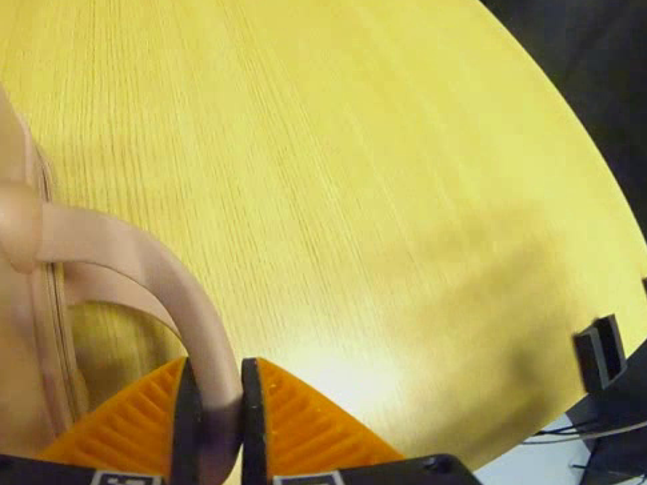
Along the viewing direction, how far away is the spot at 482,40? About 46.6 centimetres
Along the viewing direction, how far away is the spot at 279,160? About 29.8 centimetres
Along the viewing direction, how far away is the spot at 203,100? About 29.7 centimetres
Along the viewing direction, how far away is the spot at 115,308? About 22.0 centimetres
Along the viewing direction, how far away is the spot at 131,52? About 29.4 centimetres
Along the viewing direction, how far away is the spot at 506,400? About 28.2 centimetres
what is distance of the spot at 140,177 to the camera About 25.8 centimetres
